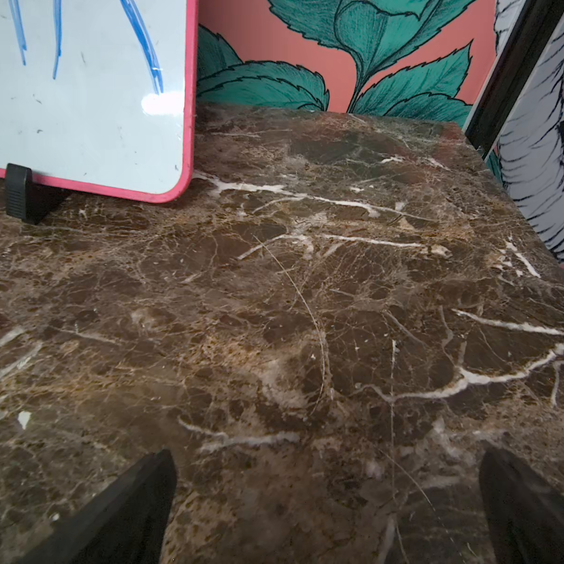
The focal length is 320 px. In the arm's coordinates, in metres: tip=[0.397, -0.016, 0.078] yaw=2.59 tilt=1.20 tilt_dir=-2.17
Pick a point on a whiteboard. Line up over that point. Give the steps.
Whiteboard: pixel (42, 85)
Going straight down, the gripper lands at: (302, 512)
Offset right in the picture ≈ -0.183 m
Offset up in the picture ≈ 0.195 m
Picture right, in the arm's axes = (cos(yaw), sin(yaw)) = (cos(2.59), sin(2.59)) = (-0.852, 0.524)
Picture up, in the arm's axes = (-sin(yaw), cos(yaw)) = (-0.524, -0.852)
Move = offset right × picture right + offset up × picture up = -0.183 × (-0.852, 0.524) + 0.195 × (-0.524, -0.852) = (0.054, -0.262) m
New position = tip + move = (0.397, -0.016) + (0.054, -0.262) = (0.451, -0.278) m
Length of the move = √(0.054² + (-0.262)²) = 0.268 m
Lined up before the move (within 0.02 m)? 0.268 ≥ 0.02, so no
